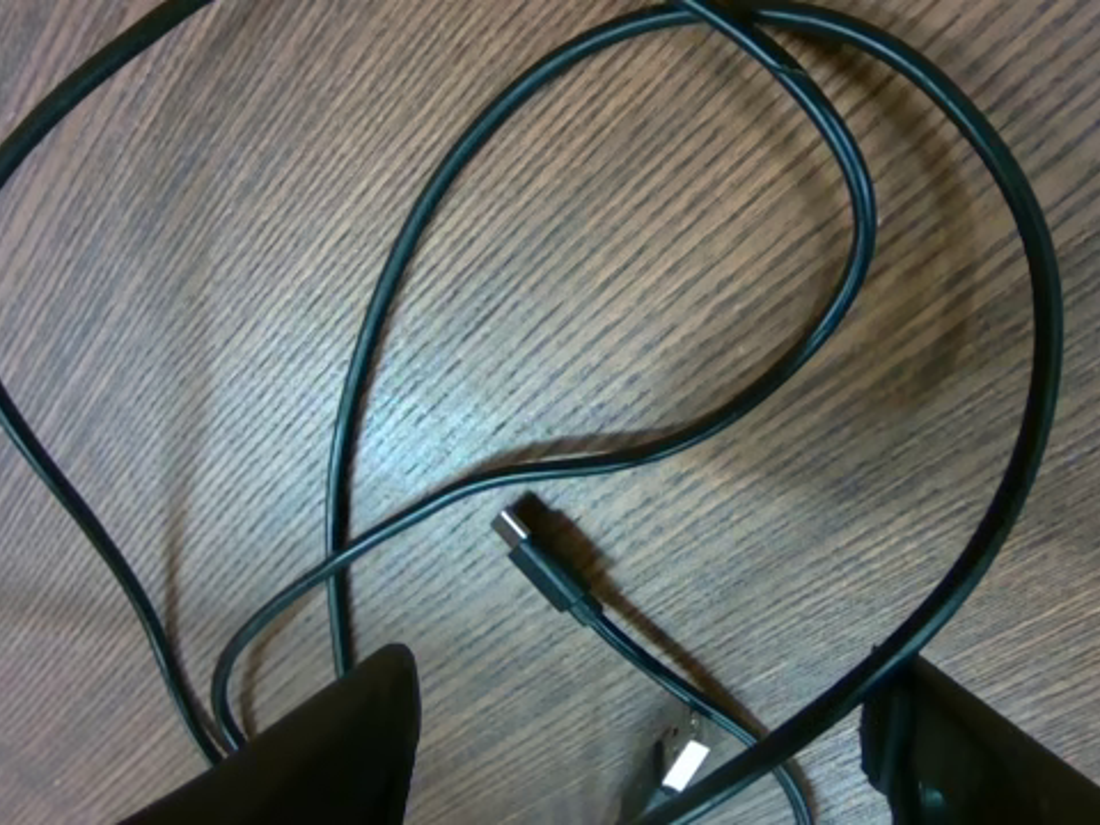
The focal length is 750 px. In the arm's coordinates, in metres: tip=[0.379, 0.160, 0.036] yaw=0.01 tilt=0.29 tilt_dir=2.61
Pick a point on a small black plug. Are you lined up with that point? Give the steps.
Small black plug: at (551, 576)
Going straight down, the gripper lands at: (715, 529)
Error right in the picture ~ -0.031 m
Error up in the picture ~ -0.011 m
Picture right, in the arm's axes = (cos(yaw), sin(yaw)) = (cos(0.01), sin(0.01)) = (1.000, 0.010)
Picture up, in the arm's axes = (-sin(yaw), cos(yaw)) = (-0.010, 1.000)
Move = error right * picture right + error up * picture up = -0.031 * (1.000, 0.010) + (-0.011) * (-0.010, 1.000) = (-0.031, -0.011) m
Target = tip + move = (0.379, 0.160) + (-0.031, -0.011) = (0.348, 0.149) m
Length of the move = sqrt((-0.031)**2 + (-0.011)**2) = 0.033 m
Lined up (within 0.02 m)? 0.033 >= 0.02, so no
